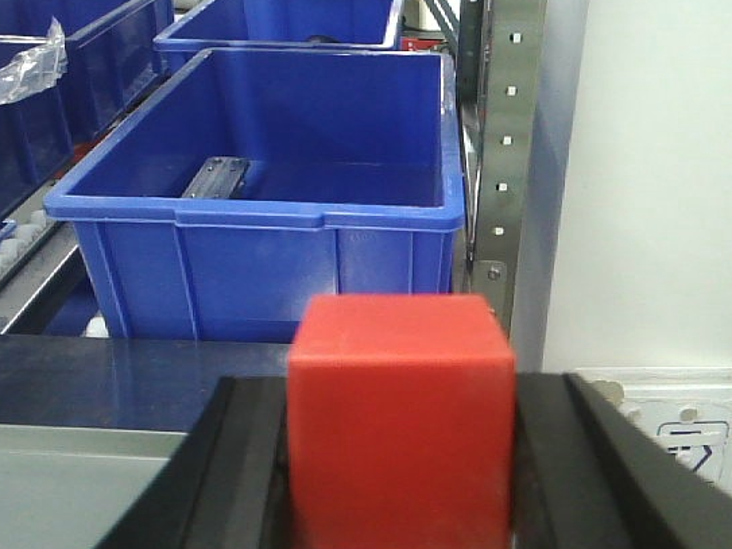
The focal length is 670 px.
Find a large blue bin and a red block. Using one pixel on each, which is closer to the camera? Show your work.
Large blue bin: at (360, 107), depth: about 93.7 cm
Red block: at (402, 395), depth: about 9.6 cm
Compare the depths: 9.6 < 93.7
Closer: red block
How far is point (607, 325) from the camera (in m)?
0.797
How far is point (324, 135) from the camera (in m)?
0.957
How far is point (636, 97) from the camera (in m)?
0.701
